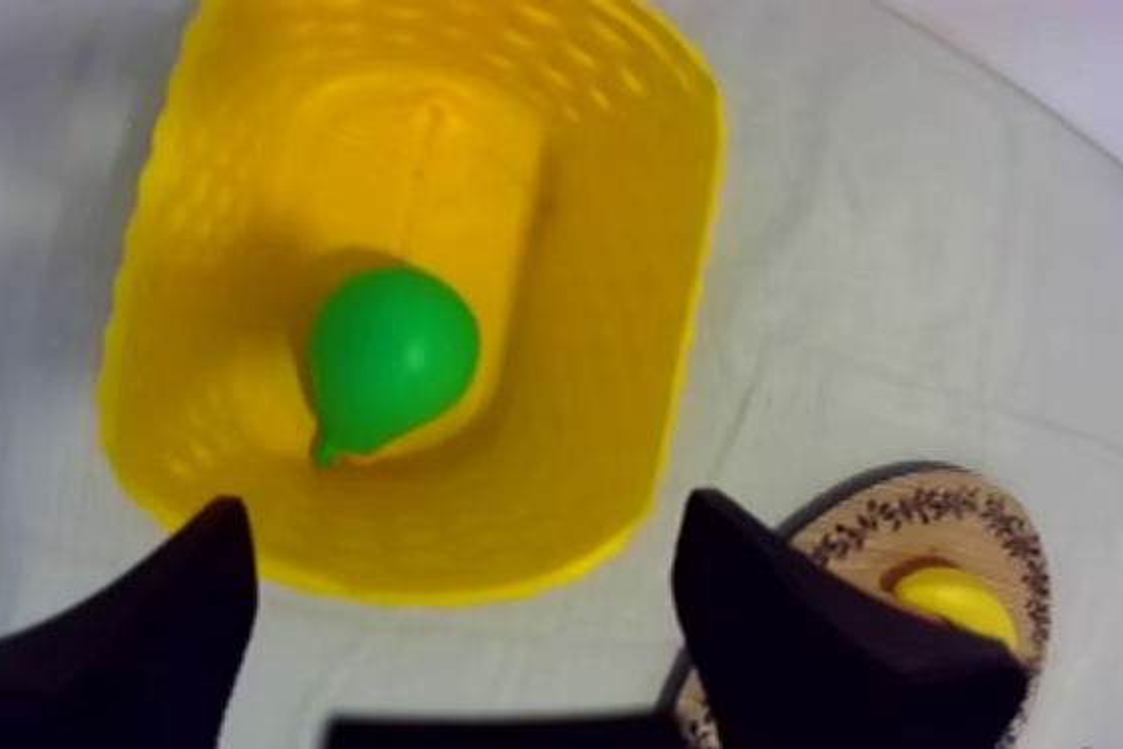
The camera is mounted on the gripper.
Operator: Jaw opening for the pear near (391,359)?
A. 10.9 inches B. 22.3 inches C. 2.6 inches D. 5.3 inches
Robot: C
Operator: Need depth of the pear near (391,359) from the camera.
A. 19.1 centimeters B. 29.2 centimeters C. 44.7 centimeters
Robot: B
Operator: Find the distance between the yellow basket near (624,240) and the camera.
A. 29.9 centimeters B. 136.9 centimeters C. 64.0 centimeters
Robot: A
